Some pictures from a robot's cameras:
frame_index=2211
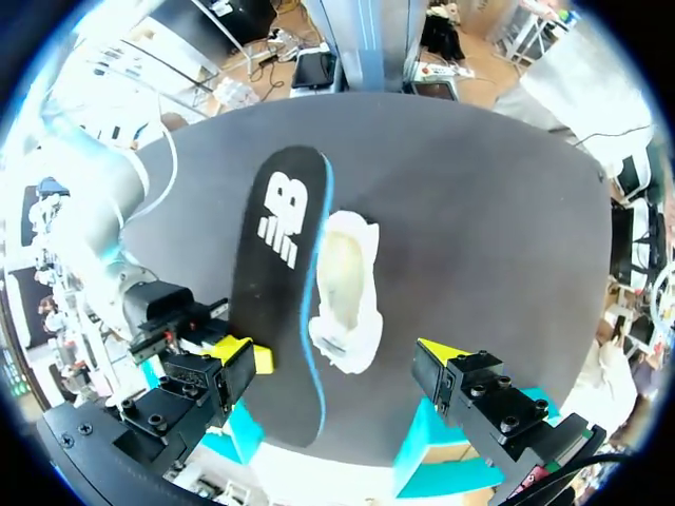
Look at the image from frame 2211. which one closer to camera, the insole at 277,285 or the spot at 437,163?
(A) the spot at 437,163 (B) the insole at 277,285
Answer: (B)
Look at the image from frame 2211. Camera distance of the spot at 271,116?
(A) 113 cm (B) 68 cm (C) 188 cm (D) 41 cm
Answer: (D)
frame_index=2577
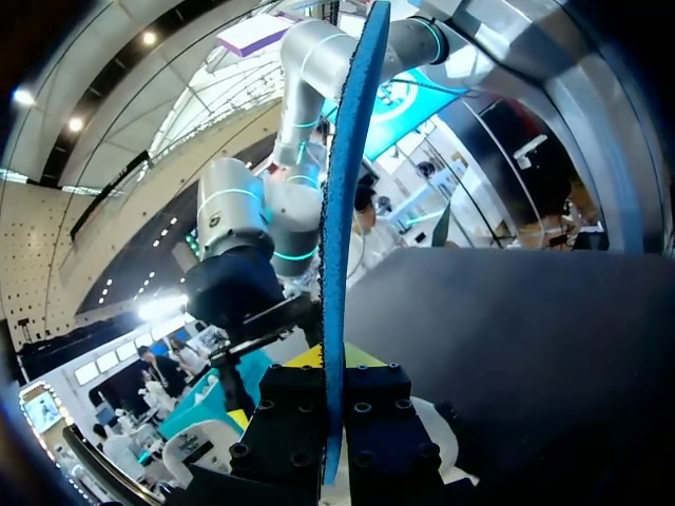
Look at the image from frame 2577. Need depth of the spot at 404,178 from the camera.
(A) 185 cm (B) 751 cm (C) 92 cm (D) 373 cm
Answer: (D)
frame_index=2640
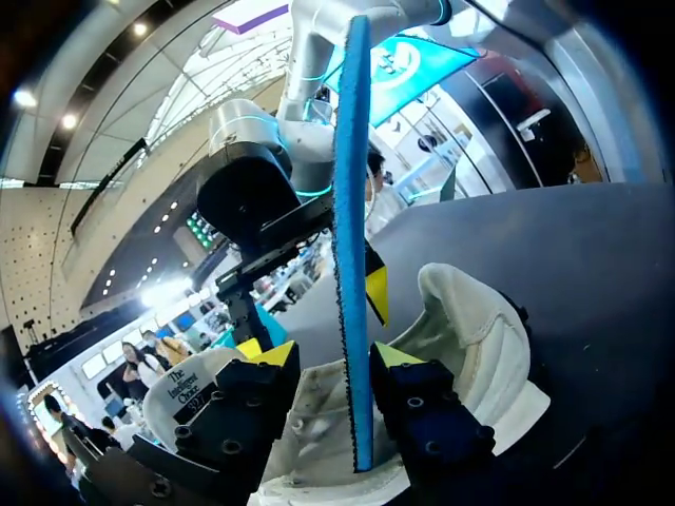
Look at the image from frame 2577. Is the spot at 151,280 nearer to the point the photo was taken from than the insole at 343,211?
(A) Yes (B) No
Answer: (B)
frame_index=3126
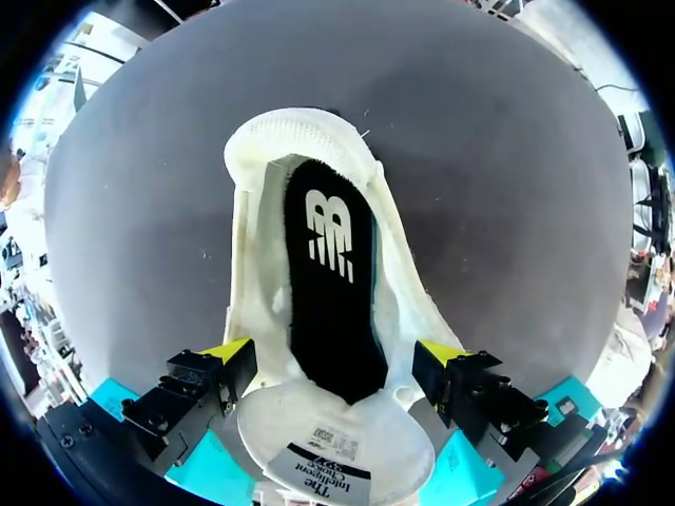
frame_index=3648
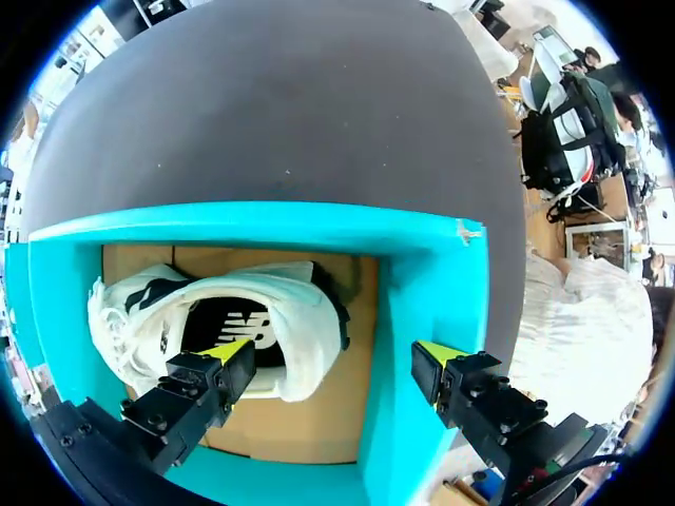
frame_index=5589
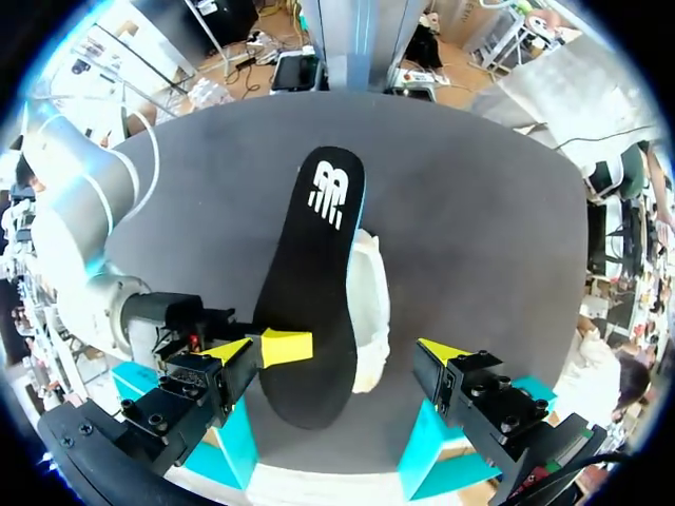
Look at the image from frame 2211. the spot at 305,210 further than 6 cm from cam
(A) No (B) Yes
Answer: (B)
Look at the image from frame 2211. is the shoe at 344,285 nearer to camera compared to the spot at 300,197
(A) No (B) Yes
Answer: (A)
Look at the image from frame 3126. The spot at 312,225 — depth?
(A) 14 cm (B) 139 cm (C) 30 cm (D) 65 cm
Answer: (A)
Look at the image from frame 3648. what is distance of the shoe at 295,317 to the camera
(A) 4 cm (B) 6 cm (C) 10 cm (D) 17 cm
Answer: (C)
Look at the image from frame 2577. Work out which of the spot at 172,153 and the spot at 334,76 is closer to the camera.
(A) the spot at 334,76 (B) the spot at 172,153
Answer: (A)
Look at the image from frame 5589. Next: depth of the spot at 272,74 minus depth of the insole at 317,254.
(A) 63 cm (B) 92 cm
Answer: (B)
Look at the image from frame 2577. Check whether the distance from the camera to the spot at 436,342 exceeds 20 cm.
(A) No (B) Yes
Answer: (B)
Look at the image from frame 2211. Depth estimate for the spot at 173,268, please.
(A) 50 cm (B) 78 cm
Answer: (A)
